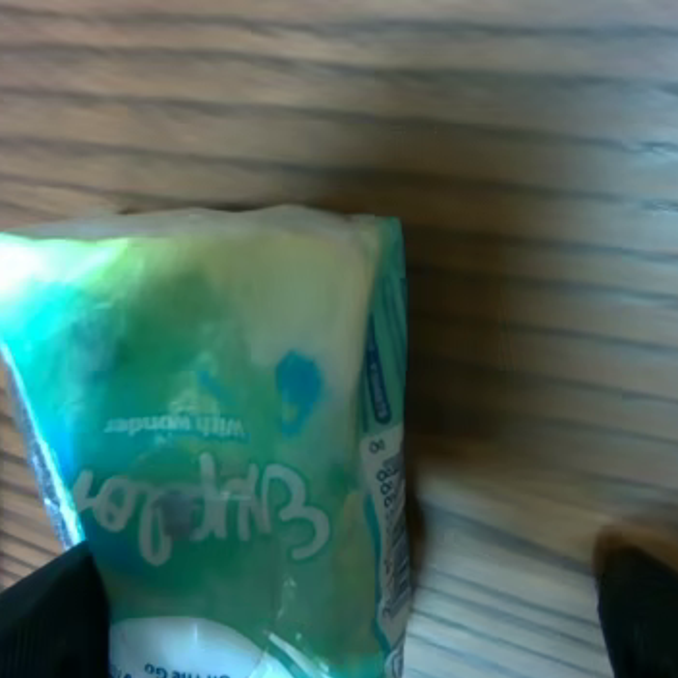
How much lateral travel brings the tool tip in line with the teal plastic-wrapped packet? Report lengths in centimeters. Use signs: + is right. -1.9
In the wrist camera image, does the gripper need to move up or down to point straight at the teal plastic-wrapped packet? up
